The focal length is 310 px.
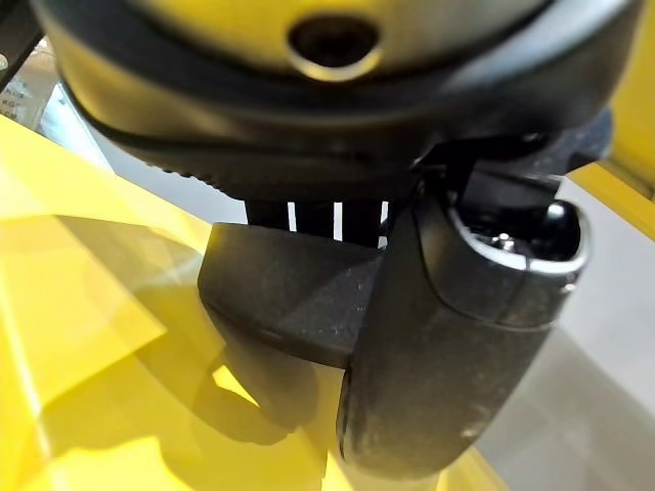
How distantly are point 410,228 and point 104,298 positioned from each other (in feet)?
0.30

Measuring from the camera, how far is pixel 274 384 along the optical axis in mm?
116

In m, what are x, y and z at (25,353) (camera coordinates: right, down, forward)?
(-0.072, 0.021, 0.068)

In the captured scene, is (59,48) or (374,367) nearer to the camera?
(59,48)

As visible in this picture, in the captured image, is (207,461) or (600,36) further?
(207,461)

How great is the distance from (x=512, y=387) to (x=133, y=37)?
9.5cm

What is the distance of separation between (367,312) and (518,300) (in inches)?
1.35

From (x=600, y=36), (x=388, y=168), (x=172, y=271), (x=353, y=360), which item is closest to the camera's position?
(x=600, y=36)

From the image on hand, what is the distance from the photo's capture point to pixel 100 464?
6.4 centimetres

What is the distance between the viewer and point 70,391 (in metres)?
0.07

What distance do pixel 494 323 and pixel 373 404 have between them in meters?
0.04

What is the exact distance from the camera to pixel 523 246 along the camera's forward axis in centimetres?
6.1

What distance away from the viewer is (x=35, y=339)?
71mm

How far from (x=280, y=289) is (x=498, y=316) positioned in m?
0.06

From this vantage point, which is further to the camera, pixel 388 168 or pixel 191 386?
pixel 191 386

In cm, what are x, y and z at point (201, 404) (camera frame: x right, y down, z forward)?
(-4.1, 4.2, 8.9)

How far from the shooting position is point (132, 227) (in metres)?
0.13

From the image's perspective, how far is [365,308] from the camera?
86 mm

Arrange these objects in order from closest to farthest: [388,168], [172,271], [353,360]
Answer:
[388,168] → [353,360] → [172,271]

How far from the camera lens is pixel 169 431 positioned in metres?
0.08

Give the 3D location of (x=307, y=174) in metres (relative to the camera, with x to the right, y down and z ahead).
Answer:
(-0.007, -0.017, 0.062)

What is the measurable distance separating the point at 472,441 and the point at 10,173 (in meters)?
0.17

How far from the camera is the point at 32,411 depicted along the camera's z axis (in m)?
0.06
